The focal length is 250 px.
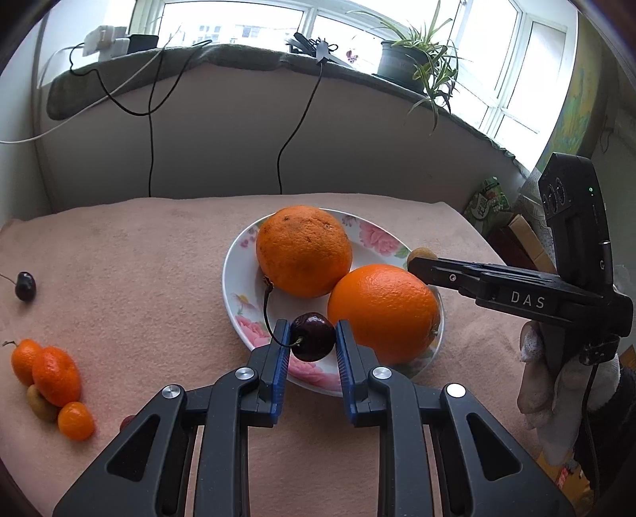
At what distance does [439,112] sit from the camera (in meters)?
0.430

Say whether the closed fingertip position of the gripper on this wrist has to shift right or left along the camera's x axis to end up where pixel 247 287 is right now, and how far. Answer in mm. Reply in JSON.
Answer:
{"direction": "left", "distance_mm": 46}

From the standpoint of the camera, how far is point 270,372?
80mm

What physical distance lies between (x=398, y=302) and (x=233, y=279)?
0.107m

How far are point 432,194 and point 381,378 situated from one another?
68.5 centimetres

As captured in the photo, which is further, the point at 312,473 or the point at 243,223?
the point at 243,223

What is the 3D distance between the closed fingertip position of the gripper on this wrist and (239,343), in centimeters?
6.1

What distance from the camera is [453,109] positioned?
1260 millimetres

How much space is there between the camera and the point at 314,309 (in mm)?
189

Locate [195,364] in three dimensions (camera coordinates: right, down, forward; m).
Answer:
(-0.077, 0.066, 0.138)

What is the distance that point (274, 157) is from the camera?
39.7 centimetres

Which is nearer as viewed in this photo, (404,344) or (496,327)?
(404,344)

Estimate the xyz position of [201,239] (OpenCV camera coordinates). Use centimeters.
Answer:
(-10.7, -2.4, 21.8)

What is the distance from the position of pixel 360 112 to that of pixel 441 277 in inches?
14.87

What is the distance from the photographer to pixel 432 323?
0.125 meters

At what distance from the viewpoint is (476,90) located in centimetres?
113.4

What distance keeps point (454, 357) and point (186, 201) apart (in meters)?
0.329

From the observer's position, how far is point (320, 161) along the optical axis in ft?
1.433

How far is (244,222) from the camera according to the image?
251mm

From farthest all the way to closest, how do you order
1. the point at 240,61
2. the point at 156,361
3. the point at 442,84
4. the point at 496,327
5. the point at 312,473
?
the point at 442,84 > the point at 240,61 > the point at 496,327 > the point at 156,361 > the point at 312,473

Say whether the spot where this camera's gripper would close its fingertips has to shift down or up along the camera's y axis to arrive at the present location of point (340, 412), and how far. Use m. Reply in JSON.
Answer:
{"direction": "down", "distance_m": 0.060}

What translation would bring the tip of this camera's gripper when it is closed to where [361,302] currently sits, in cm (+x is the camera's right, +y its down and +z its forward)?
(2.7, -1.3, 0.3)

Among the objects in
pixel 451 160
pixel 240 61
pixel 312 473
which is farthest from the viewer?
pixel 451 160

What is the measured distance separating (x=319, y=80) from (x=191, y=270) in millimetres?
328

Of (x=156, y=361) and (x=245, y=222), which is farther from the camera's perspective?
(x=245, y=222)

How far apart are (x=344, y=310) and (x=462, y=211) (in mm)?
842

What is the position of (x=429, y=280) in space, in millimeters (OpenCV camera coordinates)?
(85, 11, 163)
